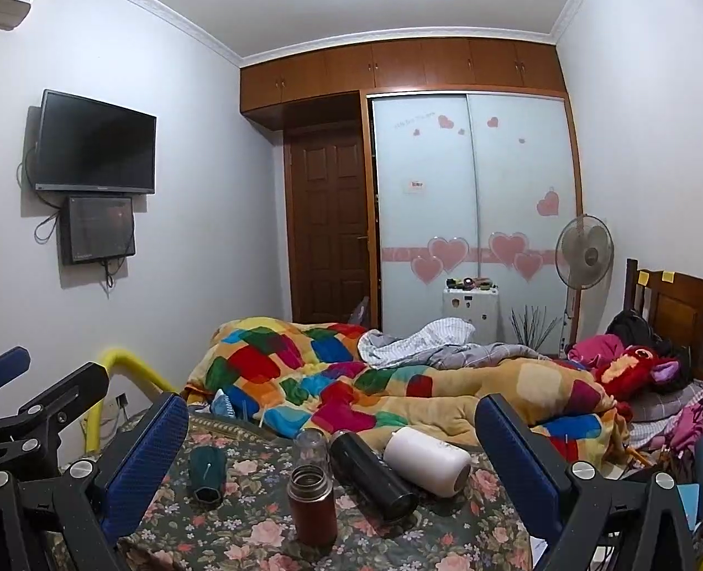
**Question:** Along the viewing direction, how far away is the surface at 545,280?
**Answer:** ~2148 mm

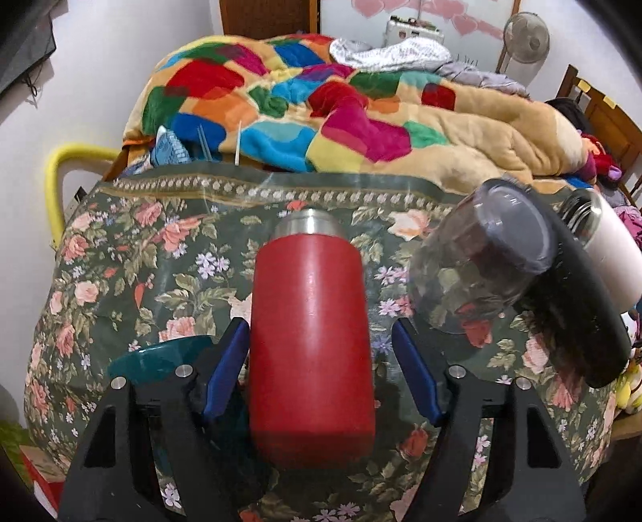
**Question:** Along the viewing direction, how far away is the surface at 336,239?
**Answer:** ~120 mm

